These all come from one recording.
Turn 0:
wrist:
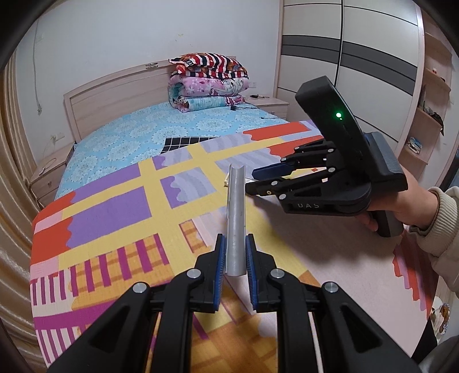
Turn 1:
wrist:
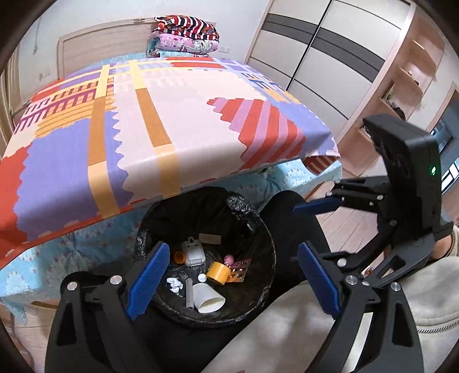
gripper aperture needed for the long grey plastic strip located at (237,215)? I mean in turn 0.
14 millimetres.
